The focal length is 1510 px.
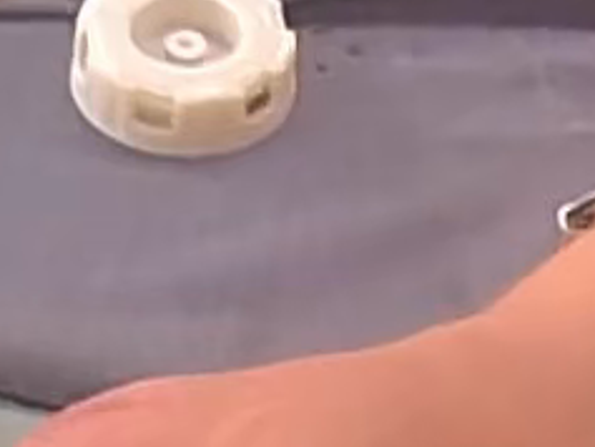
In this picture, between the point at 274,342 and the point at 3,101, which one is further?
the point at 3,101

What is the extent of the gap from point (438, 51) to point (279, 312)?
4.59 inches

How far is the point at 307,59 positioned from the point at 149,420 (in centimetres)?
26.4

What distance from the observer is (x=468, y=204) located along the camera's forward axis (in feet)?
1.355

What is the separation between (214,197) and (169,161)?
1.7 centimetres

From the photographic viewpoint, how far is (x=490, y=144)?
1.420 ft

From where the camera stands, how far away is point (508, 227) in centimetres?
40.7

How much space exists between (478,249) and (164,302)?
8.4 cm

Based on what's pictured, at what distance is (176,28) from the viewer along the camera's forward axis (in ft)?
1.425

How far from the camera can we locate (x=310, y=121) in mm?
432

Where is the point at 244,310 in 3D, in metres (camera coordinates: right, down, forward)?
(-0.013, 0.022, 0.383)

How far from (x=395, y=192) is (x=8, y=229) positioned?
105 mm

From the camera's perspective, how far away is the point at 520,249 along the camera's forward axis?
1.317 feet

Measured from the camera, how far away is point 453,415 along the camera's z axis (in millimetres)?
209

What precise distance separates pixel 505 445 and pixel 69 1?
0.279m

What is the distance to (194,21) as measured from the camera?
436 mm

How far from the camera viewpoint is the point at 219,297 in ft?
1.261

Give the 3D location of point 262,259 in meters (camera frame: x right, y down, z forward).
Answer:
(-0.009, 0.009, 0.394)

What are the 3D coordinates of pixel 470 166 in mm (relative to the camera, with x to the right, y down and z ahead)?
(48, -16, 424)
